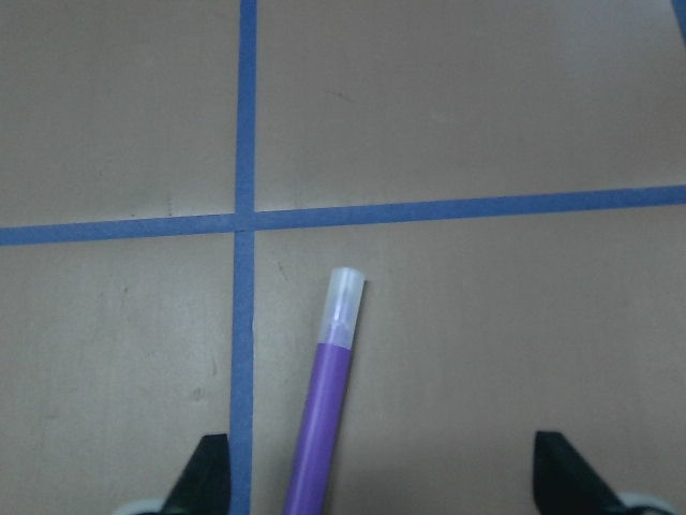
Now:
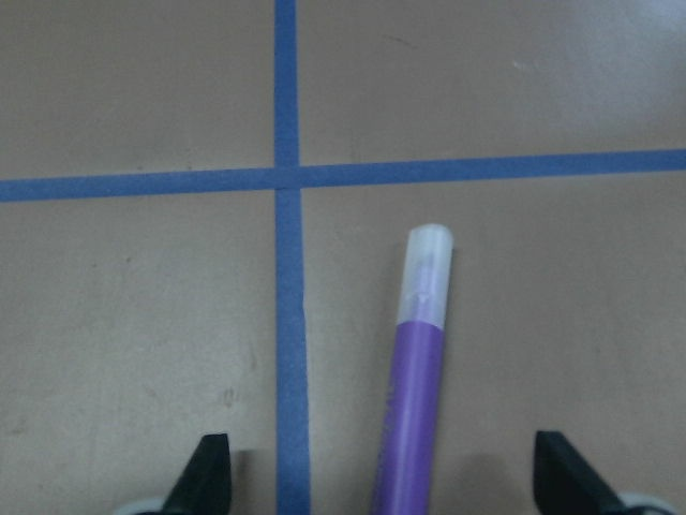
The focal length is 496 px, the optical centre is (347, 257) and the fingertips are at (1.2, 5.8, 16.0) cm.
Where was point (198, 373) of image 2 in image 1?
[176, 376]
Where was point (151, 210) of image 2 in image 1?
[142, 250]
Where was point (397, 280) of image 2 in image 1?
[321, 308]
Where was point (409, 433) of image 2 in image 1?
[317, 425]
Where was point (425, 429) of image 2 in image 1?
[330, 422]
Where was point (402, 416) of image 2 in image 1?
[312, 413]
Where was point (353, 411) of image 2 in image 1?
[284, 405]
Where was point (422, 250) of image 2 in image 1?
[339, 287]
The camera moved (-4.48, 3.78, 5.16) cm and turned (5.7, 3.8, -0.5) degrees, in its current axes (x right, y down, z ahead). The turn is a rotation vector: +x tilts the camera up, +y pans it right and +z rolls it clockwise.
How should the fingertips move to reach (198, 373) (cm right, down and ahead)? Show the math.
Same point in image 1: (176, 376)
Lens distortion: small
With the camera's turn undone = (176, 376) rotated by (-5.7, -3.8, 0.5) degrees = (131, 432)
Disparity in x = 131 − 198 = -67 px
Pixels from centre = 131 − 347 = -216 px
Depth = (focal length × move right − pixels from centre × move ahead) / disparity = (496 × (-4.48) − (-216) × 5.16) / (-67) = (-2222.08 − (-1114.56)) / (-67) = -1107.52 / (-67) = 16.5 cm
Right of the camera = (x − centre x) × depth / focal length = (198 − 347) × 16.5 / 496 = -5.0 cm
Down from the camera = (y − centre y) × depth / focal length = (373 − 257) × 16.5 / 496 = 3.9 cm
From the fingertips = (right, down, depth) − fingertips = (-5.0, 3.9, 16.5) − (1.2, 5.8, 16.0) = (-6.2, -1.9, 0.5) cm
Between the fingers? no
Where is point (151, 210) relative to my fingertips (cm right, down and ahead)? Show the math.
Same point in image 1: (142, 250)
Lens distortion: small
With the camera's turn undone = (142, 250) rotated by (-5.7, -3.8, 0.5) degrees = (101, 298)
Disparity in y = 298 − 210 = 88 px
Pixels from centre = 298 − 257 = 41 px
Depth = (focal length × move down − pixels from centre × move ahead) / disparity = (496 × 3.78 − 41 × 5.16) / 88 = (1874.88 − 211.56) / 88 = 1663.32 / 88 = 18.9 cm
Right of the camera = (x − centre x) × depth / focal length = (151 − 347) × 18.9 / 496 = -7.5 cm
Down from the camera = (y − centre y) × depth / focal length = (210 − 257) × 18.9 / 496 = -1.8 cm
From the fingertips = (right, down, depth) − fingertips = (-7.5, -1.8, 18.9) − (1.2, 5.8, 16.0) = (-8.7, -7.6, 2.9) cm
Between the fingers? no
